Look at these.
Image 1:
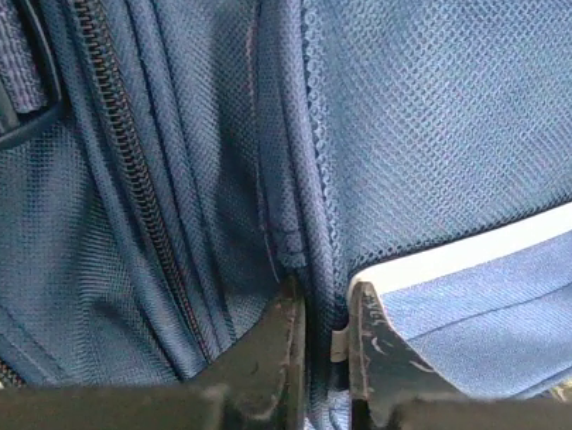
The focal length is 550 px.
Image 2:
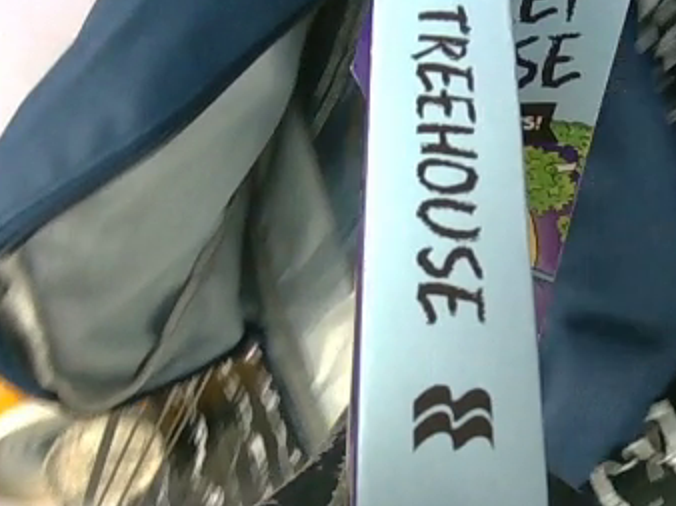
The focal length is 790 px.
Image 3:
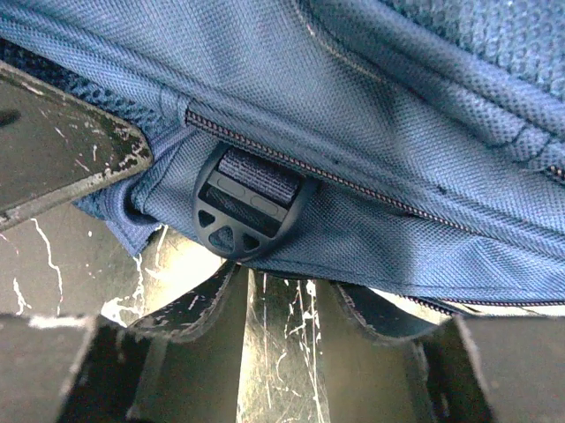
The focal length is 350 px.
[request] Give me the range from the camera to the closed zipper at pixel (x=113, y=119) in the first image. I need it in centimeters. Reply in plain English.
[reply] Its depth is about 11.8cm.
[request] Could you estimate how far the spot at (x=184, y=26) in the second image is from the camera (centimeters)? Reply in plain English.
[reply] Estimated at 29.6cm.
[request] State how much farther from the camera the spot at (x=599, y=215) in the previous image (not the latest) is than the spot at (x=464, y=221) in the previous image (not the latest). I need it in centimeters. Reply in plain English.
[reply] Something like 21.6cm.
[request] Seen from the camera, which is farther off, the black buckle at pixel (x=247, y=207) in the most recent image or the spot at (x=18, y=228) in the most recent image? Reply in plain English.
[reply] The spot at (x=18, y=228) in the most recent image is deeper.
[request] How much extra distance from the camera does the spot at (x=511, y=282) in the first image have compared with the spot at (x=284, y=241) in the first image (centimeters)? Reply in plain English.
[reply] Just about 3.9cm.
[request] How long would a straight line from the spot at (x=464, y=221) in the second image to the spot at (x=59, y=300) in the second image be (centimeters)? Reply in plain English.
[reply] Straight line: 28.3cm.
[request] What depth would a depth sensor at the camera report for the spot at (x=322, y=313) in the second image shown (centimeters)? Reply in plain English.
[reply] Looks like 49.9cm.
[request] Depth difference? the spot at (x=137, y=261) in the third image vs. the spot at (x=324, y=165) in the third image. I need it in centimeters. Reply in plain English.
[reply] Around 8.0cm deeper.
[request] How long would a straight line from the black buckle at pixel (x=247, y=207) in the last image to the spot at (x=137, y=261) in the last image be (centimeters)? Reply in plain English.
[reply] ~9.1cm
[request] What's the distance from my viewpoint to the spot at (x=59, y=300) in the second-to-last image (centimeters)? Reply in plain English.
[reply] Roughly 33.6cm from the viewpoint.
